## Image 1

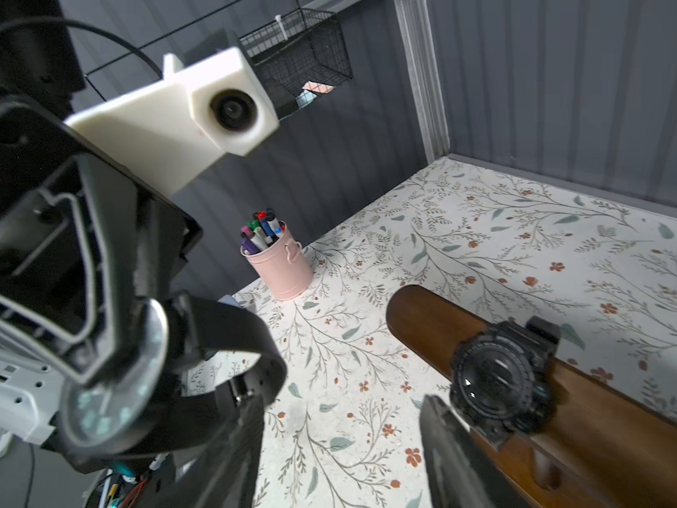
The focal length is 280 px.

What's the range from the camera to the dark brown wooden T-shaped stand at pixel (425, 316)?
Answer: 22.6 centimeters.
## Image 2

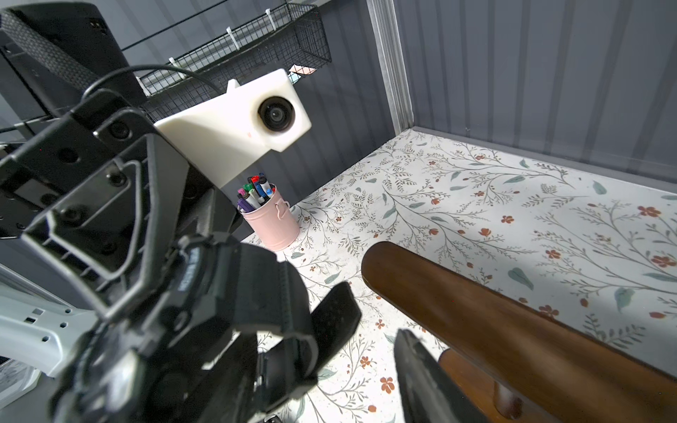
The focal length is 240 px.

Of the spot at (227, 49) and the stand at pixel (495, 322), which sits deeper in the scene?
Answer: The spot at (227, 49).
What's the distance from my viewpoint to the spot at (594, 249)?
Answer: 29.9 centimeters.
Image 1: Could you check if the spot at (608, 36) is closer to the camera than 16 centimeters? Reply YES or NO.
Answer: NO.
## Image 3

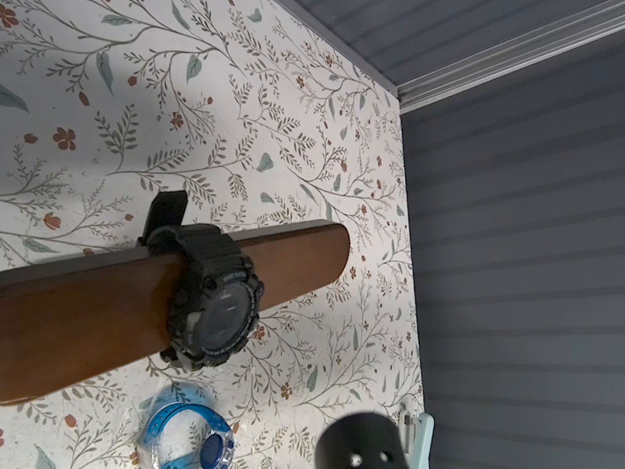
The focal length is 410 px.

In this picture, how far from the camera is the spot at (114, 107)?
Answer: 35.5 centimeters.
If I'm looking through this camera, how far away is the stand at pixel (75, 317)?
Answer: 15.8 centimeters.
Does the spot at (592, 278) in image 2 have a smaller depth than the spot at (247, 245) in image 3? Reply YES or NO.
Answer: NO.
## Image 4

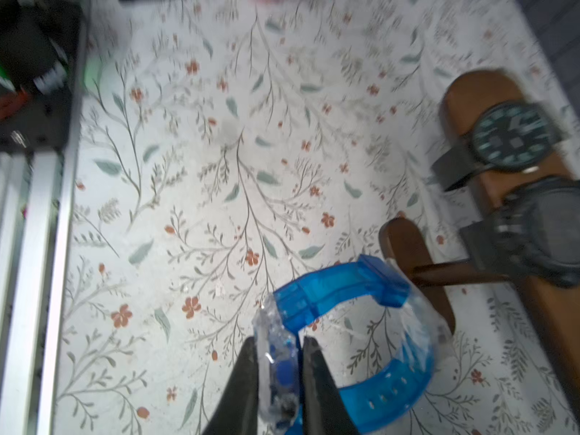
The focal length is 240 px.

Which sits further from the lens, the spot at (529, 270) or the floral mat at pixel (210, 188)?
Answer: The floral mat at pixel (210, 188).
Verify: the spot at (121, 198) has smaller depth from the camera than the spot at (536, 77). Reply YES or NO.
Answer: YES.
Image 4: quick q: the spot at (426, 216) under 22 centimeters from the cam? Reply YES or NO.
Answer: NO.
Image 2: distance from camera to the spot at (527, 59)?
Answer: 40.7 centimeters.
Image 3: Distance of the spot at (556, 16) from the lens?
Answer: 70.5 centimeters.
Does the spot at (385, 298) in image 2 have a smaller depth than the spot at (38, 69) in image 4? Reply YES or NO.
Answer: YES.
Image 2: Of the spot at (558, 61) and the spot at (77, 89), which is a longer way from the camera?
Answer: The spot at (558, 61).
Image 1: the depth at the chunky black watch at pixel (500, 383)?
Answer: 16.4 centimeters.
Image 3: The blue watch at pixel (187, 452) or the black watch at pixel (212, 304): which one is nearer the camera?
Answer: The black watch.
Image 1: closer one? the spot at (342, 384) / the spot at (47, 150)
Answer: The spot at (47, 150).
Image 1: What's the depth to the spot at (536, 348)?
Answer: 16.0 centimeters.
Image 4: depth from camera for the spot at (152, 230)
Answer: 25.3 centimeters.
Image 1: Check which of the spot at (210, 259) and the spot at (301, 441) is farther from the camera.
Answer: The spot at (210, 259).
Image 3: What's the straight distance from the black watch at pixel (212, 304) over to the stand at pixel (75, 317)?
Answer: 5.7 centimeters.
